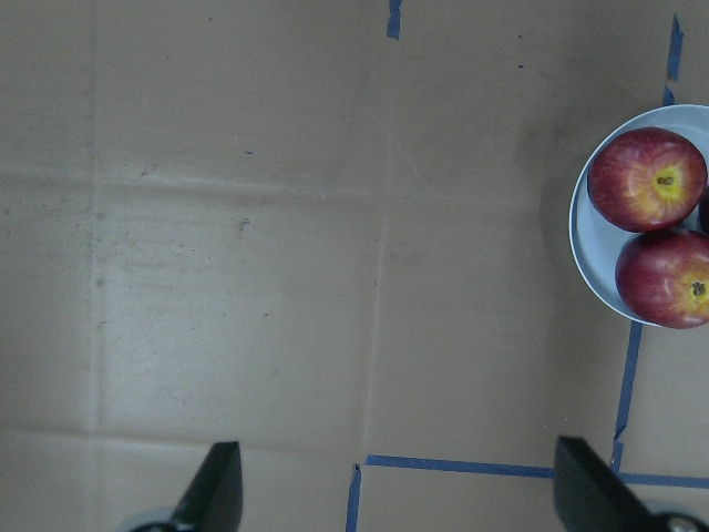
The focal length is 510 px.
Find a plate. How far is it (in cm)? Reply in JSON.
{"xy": [596, 238], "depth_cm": 43.4}
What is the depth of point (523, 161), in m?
0.43
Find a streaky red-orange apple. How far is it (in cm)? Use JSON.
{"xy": [648, 174], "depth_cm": 36.6}
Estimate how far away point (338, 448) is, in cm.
46.7
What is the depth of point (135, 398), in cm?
46.1
